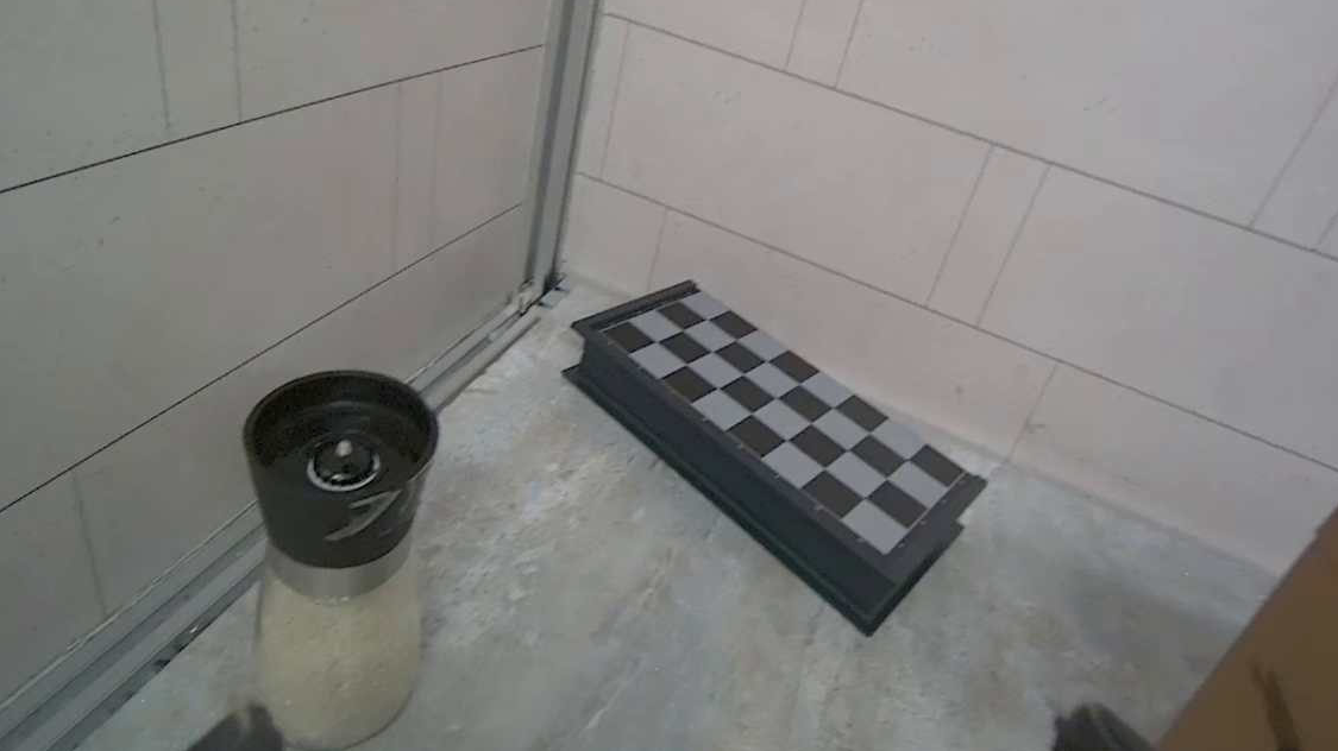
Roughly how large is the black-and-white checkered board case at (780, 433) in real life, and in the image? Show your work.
Real span: about 24.8 cm
Endpoints: (627, 303), (931, 562)
Span in pixels = sqrt((931 - 627)^2 + (562 - 303)^2) = 399 px
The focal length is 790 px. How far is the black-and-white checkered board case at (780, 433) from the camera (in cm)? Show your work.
Distance from the camera = focal length * real span / span in pixels = 790 * 24.8 / 399 = 49.1 cm
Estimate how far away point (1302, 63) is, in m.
0.46
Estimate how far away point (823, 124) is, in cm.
57.4
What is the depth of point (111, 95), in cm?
30.7
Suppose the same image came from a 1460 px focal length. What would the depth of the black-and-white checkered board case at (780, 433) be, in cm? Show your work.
Distance from the camera = focal length * real span / span in pixels = 1460 * 24.8 / 399 = 90.7 cm
